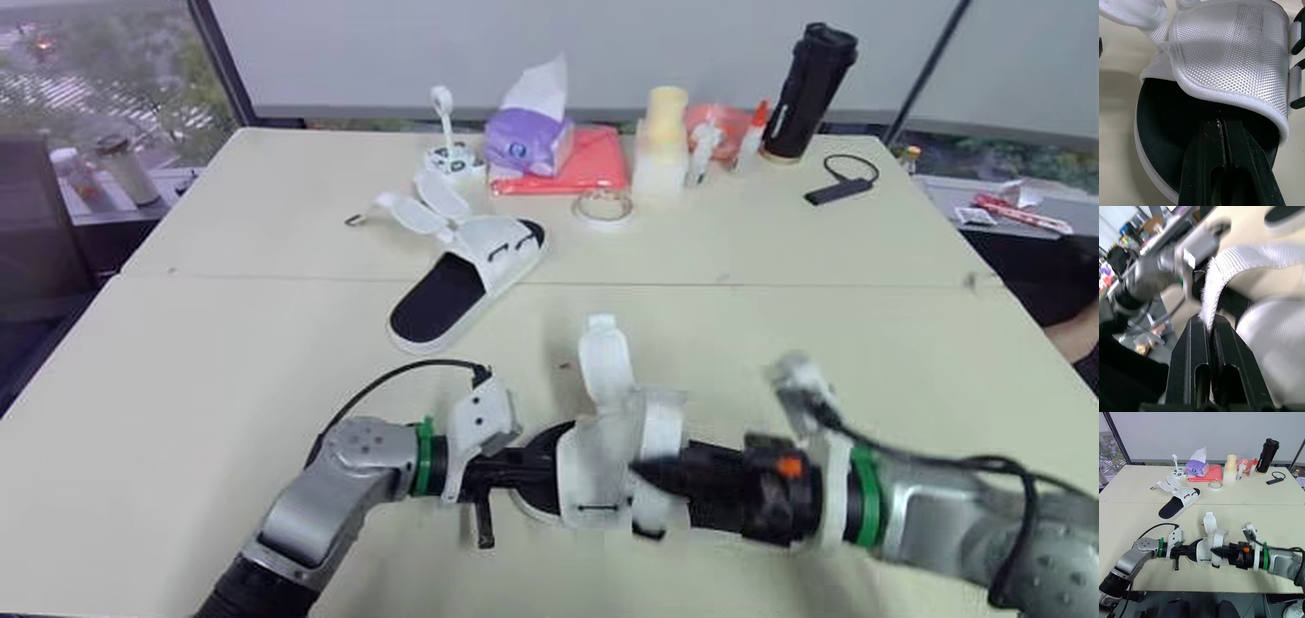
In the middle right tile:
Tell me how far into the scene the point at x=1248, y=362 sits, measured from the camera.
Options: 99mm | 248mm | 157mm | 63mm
63mm
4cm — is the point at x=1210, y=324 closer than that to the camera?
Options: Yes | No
No
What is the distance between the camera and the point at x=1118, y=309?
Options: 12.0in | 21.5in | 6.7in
12.0in
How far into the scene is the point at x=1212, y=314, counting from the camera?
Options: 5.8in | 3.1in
3.1in
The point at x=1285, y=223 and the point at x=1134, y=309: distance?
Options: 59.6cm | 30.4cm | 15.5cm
30.4cm
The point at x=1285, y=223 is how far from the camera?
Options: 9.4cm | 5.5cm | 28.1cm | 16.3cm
28.1cm
